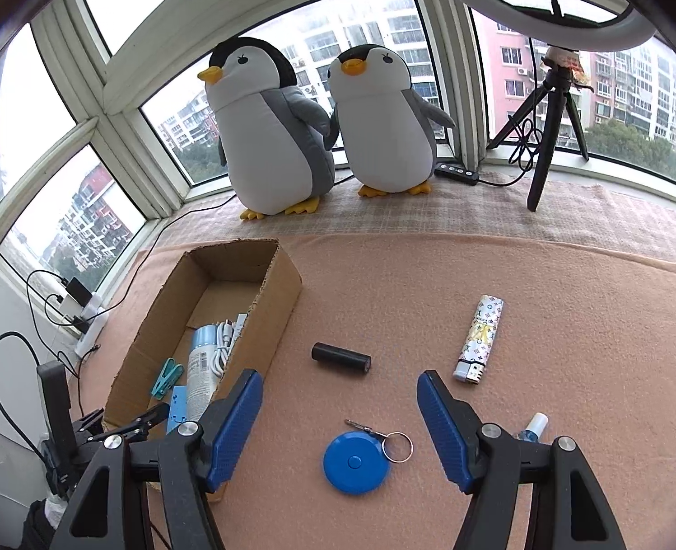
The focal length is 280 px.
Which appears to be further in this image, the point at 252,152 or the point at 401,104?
the point at 252,152

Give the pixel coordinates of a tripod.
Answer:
[550,118]

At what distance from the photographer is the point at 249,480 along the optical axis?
0.187 m

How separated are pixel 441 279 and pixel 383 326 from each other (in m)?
0.077

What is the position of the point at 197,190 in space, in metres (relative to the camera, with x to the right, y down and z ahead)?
(-0.367, -0.228, 0.646)

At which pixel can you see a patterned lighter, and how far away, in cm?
[480,340], 20.2 cm

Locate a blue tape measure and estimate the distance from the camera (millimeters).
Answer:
[356, 462], 168 millimeters

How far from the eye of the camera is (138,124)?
483 millimetres

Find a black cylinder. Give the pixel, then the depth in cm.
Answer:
(341, 359), 22.8 cm

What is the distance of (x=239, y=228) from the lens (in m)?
0.463

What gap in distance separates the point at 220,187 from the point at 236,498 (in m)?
0.614

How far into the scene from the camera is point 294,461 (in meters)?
0.191

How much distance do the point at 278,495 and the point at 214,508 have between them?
0.245 feet

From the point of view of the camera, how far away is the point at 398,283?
27.8cm

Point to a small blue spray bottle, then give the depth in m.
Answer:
[534, 428], 0.140 m

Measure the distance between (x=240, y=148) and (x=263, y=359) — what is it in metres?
0.302

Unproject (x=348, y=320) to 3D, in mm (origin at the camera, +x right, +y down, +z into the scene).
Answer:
(11, 44, 268)

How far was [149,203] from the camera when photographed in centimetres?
61.8

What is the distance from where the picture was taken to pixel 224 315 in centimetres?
32.1

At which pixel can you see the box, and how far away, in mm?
(265, 331), 245 mm

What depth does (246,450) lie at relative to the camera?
20.7cm

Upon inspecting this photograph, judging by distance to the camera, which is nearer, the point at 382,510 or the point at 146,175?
the point at 382,510

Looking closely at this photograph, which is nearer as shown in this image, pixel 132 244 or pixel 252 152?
pixel 252 152
